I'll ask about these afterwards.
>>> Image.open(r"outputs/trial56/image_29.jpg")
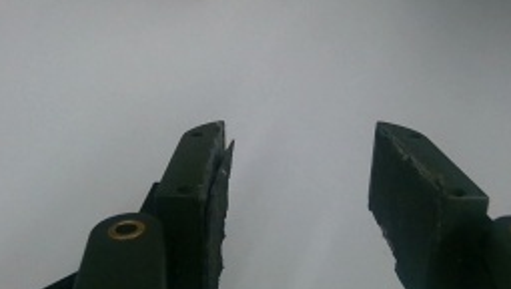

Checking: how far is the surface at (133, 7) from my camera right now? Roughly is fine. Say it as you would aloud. ten inches
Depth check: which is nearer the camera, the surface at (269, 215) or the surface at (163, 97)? the surface at (269, 215)
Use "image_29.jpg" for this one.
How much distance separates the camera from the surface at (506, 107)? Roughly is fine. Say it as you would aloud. ten inches
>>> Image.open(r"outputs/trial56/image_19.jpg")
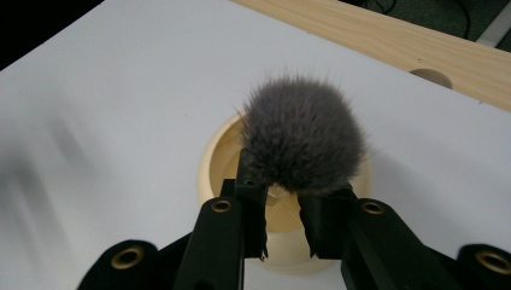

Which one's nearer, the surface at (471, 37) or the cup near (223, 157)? the cup near (223, 157)
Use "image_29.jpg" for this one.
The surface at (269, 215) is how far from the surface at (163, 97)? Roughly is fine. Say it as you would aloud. three inches
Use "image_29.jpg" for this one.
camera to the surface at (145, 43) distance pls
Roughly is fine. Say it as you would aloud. ten inches
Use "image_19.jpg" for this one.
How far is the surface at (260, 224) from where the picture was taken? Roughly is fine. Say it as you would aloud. three inches
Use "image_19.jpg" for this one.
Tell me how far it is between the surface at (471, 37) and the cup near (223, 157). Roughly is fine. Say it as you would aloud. fifty-seven inches
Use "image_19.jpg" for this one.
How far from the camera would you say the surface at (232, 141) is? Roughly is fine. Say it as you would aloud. seven inches
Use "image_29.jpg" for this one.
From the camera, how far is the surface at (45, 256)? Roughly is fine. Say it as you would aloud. seven inches
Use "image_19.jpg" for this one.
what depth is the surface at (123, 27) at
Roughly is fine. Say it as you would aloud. seventeen inches
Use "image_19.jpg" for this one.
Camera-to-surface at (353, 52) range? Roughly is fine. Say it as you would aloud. twelve inches
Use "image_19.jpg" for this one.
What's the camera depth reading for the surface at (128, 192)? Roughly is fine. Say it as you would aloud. eleven inches
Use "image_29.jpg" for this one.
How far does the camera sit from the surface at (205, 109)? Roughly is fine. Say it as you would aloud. nine inches
